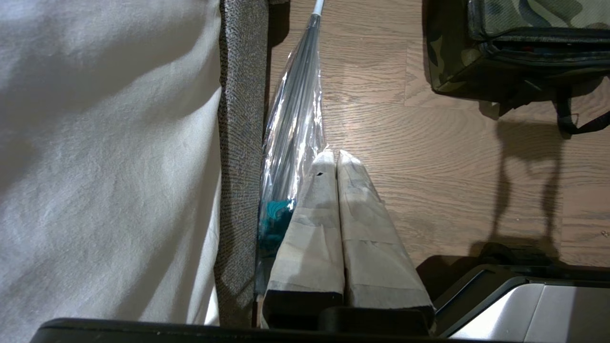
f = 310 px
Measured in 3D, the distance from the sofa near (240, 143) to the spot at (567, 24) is 474 mm.
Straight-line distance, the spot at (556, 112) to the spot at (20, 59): 765 mm.
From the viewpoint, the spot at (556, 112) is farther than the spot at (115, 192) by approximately 455 mm.
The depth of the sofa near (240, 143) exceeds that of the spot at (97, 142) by 212 mm.
